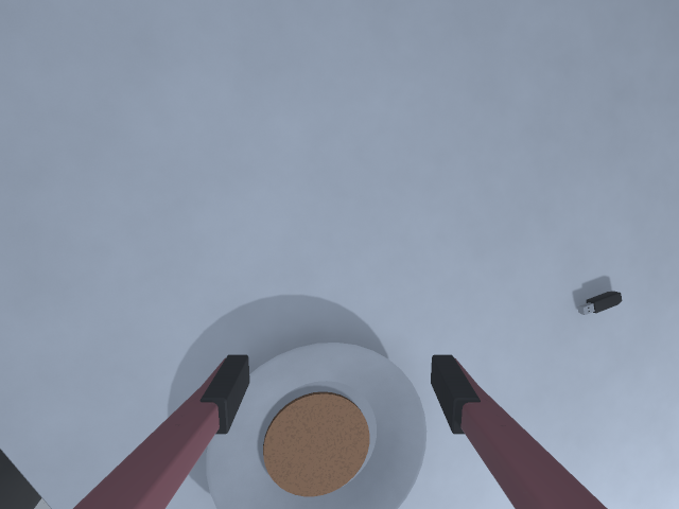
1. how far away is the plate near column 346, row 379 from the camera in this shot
Approximately 317 mm.
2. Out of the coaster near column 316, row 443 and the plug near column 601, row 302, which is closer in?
The coaster.
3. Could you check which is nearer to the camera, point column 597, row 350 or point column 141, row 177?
Point column 141, row 177.
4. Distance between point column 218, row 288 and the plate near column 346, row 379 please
Approximately 128 mm.
